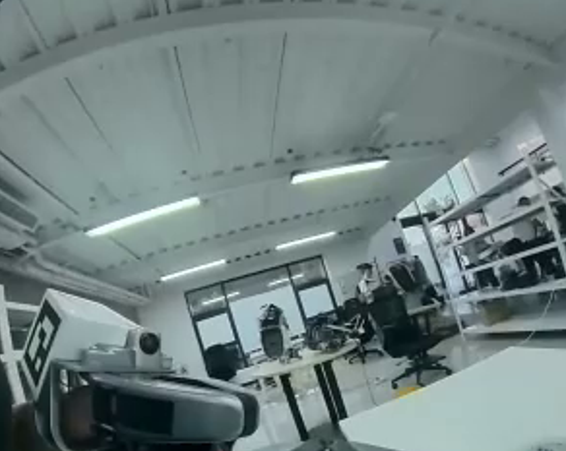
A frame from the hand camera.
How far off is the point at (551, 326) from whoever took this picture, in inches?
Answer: 80.8 in
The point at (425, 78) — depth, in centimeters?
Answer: 245.0 cm
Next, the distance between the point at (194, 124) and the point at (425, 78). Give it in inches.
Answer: 79.6 in
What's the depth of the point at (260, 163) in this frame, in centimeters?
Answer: 317.2 cm
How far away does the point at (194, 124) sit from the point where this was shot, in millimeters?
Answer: 2378 mm
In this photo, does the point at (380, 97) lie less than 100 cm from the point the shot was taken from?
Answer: No
